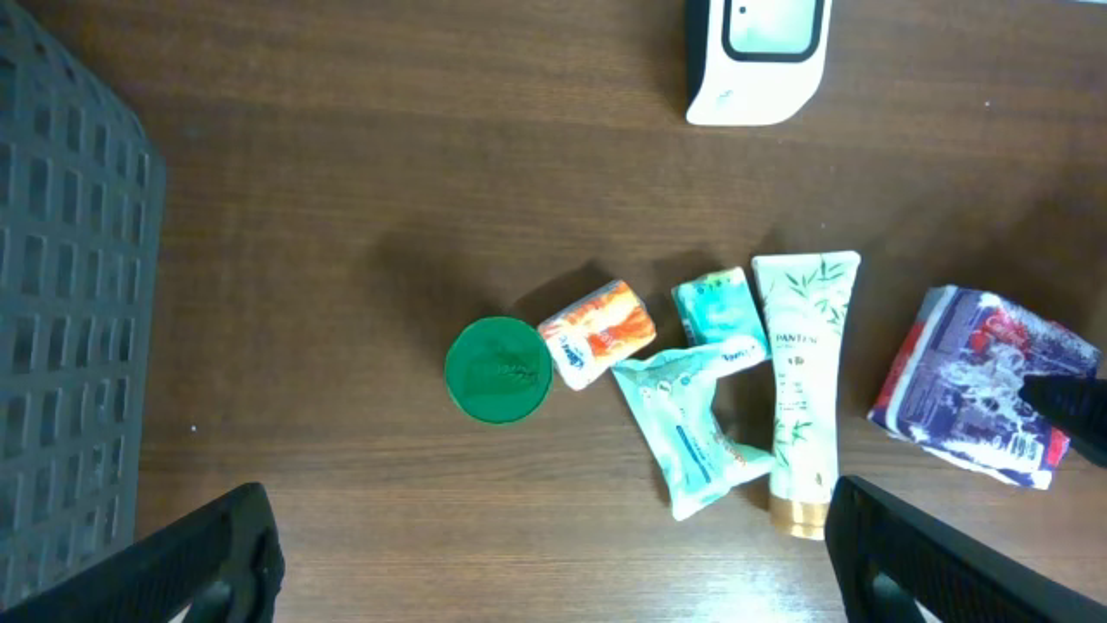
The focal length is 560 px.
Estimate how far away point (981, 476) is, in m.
0.475
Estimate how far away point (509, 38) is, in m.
0.435
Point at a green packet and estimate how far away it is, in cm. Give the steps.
Pixel: (666, 383)
Opposite edges: (666, 352), (726, 494)
Size in pixels = sqrt((726 - 666)**2 + (494 - 352)**2) = 154 px
True size ~ 11.1 cm
Depth = focal length * true size / size in pixels = 560 * 11.1 / 154 = 40.4 cm
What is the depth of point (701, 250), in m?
0.450
